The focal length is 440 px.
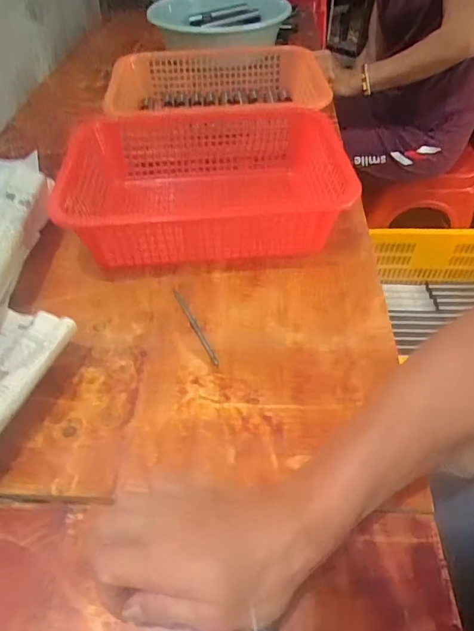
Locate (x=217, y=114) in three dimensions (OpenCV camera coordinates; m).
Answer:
(-0.027, -0.273, 0.599)

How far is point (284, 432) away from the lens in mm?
390

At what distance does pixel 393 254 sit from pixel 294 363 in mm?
764

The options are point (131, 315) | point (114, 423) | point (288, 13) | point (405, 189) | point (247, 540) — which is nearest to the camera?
point (247, 540)

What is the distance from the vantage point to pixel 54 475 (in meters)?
0.362

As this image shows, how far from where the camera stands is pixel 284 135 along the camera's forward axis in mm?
608

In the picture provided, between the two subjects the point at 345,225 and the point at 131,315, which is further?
the point at 345,225

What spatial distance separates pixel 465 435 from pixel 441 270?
0.925 meters

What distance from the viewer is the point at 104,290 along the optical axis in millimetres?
503

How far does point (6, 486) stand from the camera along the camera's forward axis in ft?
1.170

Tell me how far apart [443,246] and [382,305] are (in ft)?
2.335

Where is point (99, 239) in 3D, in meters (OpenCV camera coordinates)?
(-0.145, -0.080, 0.465)

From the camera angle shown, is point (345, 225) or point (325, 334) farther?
point (345, 225)

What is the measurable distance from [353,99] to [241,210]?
0.526m

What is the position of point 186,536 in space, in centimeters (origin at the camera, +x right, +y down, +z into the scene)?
(-3.2, 13.9, 27.7)

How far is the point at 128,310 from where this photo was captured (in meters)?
0.483

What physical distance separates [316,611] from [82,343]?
1.032 feet

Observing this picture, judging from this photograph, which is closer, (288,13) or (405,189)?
(288,13)

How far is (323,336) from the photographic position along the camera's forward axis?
18.29 inches

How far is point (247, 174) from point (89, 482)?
0.467 m

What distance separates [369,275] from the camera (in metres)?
0.529

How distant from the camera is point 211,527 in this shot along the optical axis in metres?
0.281

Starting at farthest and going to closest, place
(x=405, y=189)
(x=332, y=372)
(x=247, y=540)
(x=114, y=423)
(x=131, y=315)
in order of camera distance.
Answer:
(x=405, y=189)
(x=131, y=315)
(x=332, y=372)
(x=114, y=423)
(x=247, y=540)
